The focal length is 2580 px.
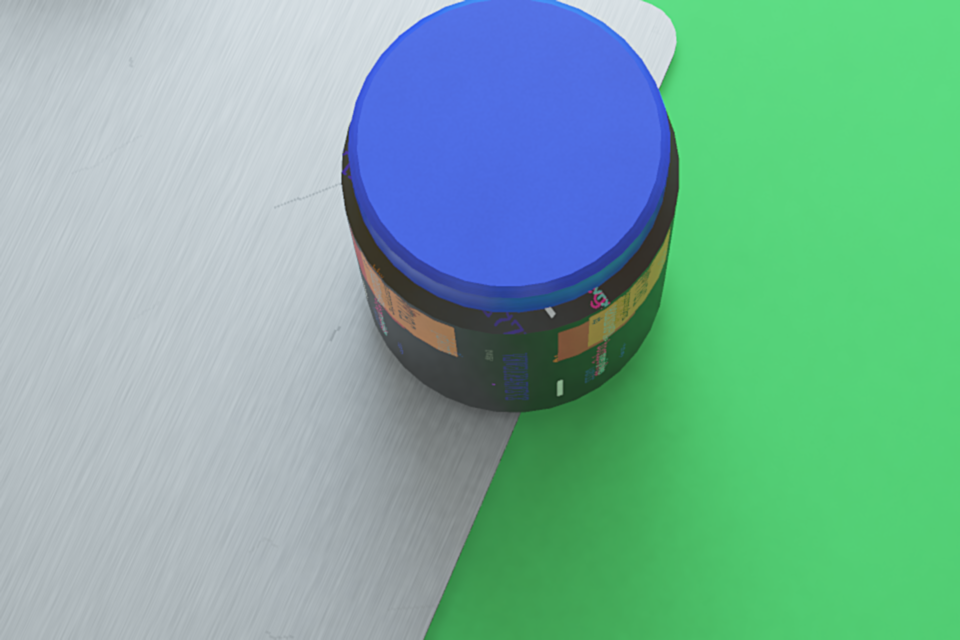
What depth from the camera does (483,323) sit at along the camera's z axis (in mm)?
553

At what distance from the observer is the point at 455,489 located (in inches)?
24.62

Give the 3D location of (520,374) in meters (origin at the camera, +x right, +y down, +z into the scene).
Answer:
(0.009, 0.012, 0.588)

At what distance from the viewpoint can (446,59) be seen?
550 millimetres

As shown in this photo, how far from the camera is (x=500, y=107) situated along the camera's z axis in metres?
0.546

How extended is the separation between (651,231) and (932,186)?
0.389 feet

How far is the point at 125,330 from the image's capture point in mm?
638

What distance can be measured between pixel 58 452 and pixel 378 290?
0.345 ft

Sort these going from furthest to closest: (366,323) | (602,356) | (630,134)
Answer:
(366,323)
(602,356)
(630,134)

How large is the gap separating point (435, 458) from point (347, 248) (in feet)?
0.190

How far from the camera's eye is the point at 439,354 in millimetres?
585

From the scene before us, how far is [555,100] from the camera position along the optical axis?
54.7cm

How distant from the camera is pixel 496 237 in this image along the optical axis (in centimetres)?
53.9

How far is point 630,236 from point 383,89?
0.202 feet

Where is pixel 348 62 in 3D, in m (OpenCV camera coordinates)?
(-0.033, -0.065, 0.655)

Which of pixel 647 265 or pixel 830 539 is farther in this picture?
pixel 830 539

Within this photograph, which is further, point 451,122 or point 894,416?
point 894,416

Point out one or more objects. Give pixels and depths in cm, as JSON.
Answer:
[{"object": "jar", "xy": [511, 201], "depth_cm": 54.1}]
